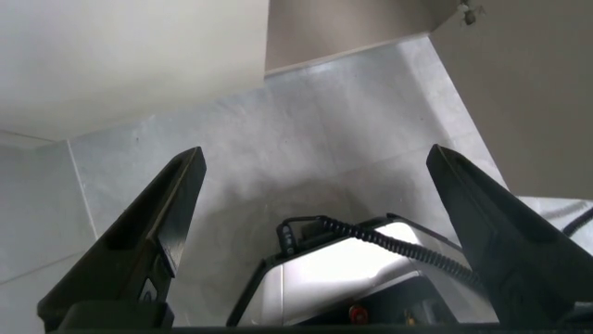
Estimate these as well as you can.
**Estimate how far the smooth grey tiled floor near 306,139 lies from pixel 320,99 in the physical scene.**
101 mm

**Check whether the distance from the camera to pixel 340,280 is below 700 mm.**
Yes

**Estimate how far from the lens the smooth grey tiled floor near 306,139 is.**
Depth: 701 mm.

**Quick one: pixel 162,95 nearer the lens than pixel 527,154?**
Yes

**Determine whether pixel 534,154 or pixel 391,109 is closer to the camera.**
That's pixel 534,154.

